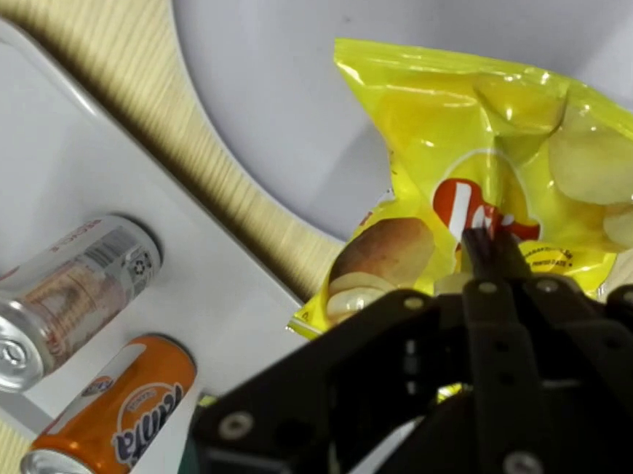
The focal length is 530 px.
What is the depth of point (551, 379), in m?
0.110
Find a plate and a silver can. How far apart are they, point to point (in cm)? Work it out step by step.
Plate: pixel (620, 19), depth ~ 24.3 cm
Silver can: pixel (35, 315), depth ~ 26.4 cm
Difference in the image plane ~ 31.3 cm
Depth difference = 26.4 - 24.3 = 2.1 cm
Distance = sqrt(difference in the image plane**2 + depth difference**2) = sqrt(31.3**2 + 2.1**2) = 31.4 cm
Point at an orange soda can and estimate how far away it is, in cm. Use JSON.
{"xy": [93, 443], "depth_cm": 30.8}
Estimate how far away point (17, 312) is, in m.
0.258
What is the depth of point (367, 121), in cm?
28.6
